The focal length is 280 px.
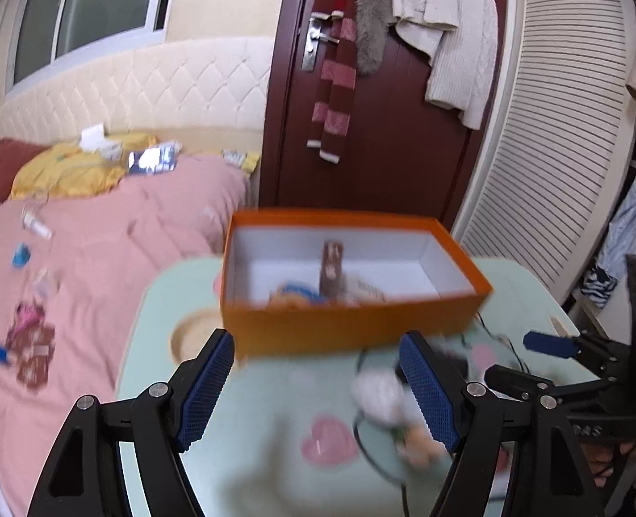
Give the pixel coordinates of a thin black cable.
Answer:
(406, 510)

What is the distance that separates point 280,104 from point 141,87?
0.535 metres

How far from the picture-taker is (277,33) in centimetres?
64.8

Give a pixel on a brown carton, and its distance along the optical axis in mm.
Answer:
(332,268), 255 mm

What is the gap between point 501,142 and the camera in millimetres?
786

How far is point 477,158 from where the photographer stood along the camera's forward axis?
89.2 centimetres

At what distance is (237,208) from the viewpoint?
2.202 ft

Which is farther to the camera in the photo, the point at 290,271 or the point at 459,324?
the point at 290,271

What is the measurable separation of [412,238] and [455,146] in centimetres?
79.3

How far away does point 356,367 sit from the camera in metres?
0.220

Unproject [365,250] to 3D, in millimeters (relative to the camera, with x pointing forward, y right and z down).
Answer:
(324, 56, -9)

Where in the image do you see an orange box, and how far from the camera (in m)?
[352, 320], 0.199 m

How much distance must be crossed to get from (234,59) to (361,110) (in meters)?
0.459

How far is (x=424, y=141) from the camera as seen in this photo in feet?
2.879

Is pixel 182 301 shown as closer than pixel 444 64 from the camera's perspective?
Yes

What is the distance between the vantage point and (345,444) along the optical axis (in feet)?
0.533

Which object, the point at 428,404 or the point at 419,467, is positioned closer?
the point at 428,404

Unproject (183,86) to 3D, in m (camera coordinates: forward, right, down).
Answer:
(0.728, -0.457, -0.593)

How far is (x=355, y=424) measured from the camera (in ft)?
0.582

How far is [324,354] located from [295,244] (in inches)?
4.95
